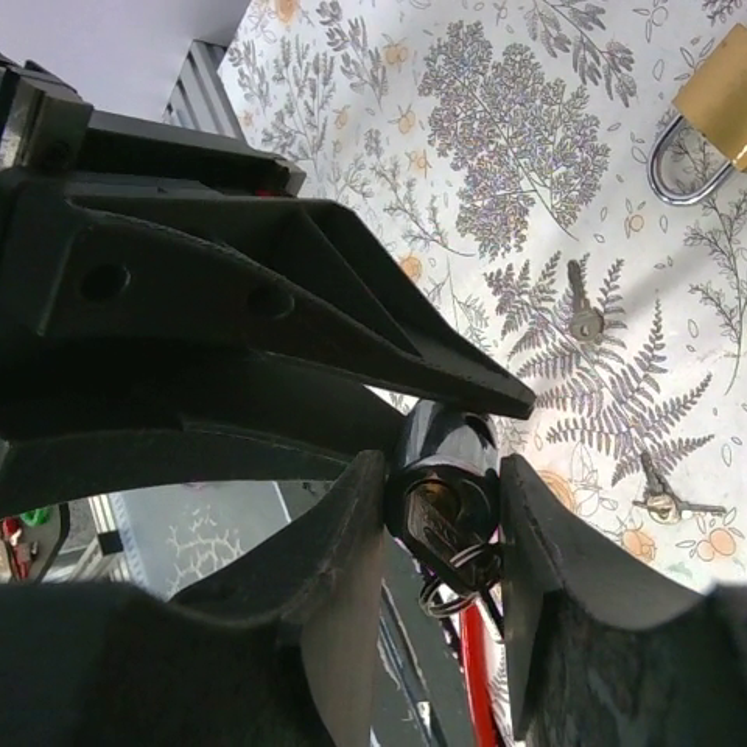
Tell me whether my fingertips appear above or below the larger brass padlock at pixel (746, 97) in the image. Below.
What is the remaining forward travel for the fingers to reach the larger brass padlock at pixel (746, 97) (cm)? About 18.1cm.
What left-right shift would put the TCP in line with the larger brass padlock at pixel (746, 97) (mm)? 122mm to the right.
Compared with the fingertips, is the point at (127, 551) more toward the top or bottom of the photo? Bottom.
